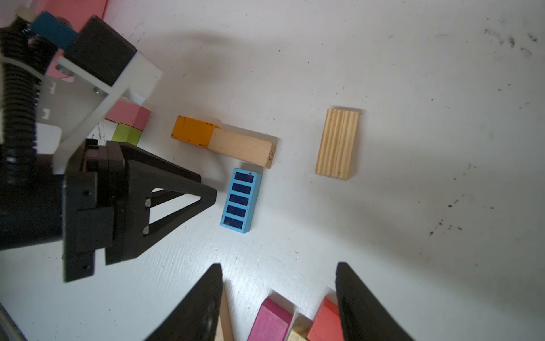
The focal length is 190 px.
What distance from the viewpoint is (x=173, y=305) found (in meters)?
0.21

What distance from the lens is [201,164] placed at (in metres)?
0.23

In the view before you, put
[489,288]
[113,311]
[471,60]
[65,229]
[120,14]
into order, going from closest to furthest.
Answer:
[65,229]
[489,288]
[471,60]
[113,311]
[120,14]

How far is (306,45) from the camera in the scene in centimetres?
22.6

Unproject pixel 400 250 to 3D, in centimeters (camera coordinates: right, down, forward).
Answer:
(10.7, 6.6, 16.3)

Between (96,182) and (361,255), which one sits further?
(361,255)

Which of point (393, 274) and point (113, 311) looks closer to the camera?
point (393, 274)

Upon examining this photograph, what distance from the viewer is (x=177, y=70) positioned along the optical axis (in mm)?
274

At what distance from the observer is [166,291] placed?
8.33 inches

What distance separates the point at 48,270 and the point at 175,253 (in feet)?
0.69

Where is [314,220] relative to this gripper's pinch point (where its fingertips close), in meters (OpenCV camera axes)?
(0.038, -0.003, 0.090)

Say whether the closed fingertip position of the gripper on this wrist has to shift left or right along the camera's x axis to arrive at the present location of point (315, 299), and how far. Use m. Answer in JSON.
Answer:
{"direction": "right", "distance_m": 0.035}

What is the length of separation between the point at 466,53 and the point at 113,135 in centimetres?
41.8

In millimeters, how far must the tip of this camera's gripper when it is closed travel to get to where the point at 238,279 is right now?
119

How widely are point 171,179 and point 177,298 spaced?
5.34 inches

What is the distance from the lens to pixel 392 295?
0.16 meters

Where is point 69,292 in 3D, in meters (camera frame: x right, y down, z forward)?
(-0.267, 0.151, 0.248)

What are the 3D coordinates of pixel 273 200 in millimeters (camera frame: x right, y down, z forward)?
(-1, 32, 199)

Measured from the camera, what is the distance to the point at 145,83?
137 mm

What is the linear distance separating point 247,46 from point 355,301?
27.0cm

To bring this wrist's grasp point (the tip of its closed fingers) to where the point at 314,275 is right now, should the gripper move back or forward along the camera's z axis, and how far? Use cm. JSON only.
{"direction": "forward", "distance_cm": 8.1}

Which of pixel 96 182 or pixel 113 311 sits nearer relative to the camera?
pixel 96 182

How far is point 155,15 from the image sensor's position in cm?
31.1

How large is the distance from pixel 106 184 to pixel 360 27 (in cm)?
27.6

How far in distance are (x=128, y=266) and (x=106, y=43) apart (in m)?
0.23

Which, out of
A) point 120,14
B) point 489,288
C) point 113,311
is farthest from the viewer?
point 120,14

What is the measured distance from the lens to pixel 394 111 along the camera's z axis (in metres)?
0.19
